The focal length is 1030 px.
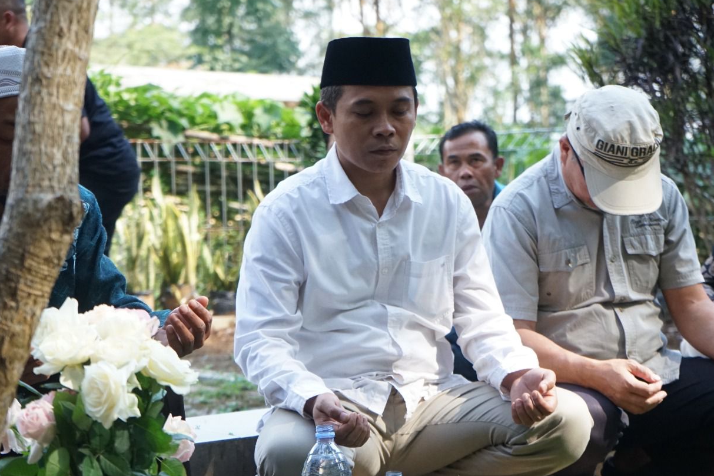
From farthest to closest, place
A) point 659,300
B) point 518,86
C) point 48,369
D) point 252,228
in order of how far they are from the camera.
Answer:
point 518,86 → point 659,300 → point 252,228 → point 48,369

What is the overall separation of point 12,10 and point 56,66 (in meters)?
4.51

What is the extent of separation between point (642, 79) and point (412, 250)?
5.24 metres

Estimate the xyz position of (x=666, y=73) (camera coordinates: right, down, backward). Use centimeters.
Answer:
(253, -134, -842)

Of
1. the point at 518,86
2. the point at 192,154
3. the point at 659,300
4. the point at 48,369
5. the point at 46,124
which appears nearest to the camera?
the point at 46,124

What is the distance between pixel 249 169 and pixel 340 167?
33.6 feet

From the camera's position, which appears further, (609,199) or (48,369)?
(609,199)

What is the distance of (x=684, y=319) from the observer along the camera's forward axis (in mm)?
4497

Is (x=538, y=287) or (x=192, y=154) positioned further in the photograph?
(x=192, y=154)

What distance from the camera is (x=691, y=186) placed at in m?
8.54

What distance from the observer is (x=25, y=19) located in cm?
608

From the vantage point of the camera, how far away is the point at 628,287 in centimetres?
434

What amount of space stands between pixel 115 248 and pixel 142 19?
33.9 m

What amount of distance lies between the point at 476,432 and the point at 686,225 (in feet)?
4.80

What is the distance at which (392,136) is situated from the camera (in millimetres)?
3823

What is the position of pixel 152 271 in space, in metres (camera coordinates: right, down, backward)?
(-2.32, 0.38, -11.65)

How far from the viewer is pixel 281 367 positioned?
3.49 m

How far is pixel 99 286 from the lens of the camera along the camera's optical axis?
357cm

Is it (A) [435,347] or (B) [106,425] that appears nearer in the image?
(B) [106,425]

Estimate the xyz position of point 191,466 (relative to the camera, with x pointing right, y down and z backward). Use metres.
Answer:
(-0.65, 0.89, -3.99)

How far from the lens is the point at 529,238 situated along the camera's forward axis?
14.1 ft

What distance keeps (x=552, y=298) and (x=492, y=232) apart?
0.38 metres

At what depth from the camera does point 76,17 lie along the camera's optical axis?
1.89m
